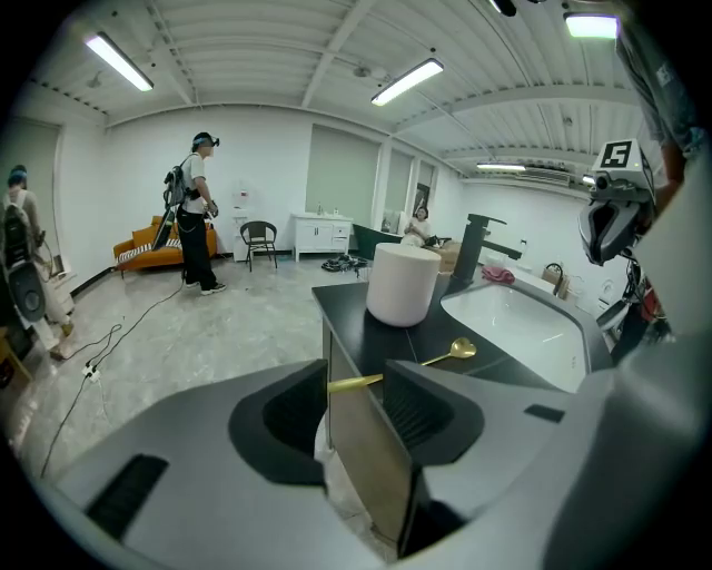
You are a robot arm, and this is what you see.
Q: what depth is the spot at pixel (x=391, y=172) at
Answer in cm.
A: The spot at pixel (x=391, y=172) is at a depth of 346.9 cm.
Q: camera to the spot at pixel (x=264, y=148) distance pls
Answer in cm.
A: The depth of the spot at pixel (x=264, y=148) is 216.3 cm.
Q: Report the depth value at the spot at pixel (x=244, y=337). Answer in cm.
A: The camera is separated from the spot at pixel (x=244, y=337) by 105.3 cm.
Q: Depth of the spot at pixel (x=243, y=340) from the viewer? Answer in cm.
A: The estimated depth of the spot at pixel (x=243, y=340) from the camera is 103.2 cm.
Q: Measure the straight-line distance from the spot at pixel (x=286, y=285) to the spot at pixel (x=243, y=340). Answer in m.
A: From the spot at pixel (x=286, y=285) to the spot at pixel (x=243, y=340) it is 0.956 m.
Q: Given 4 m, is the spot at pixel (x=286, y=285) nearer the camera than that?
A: Yep
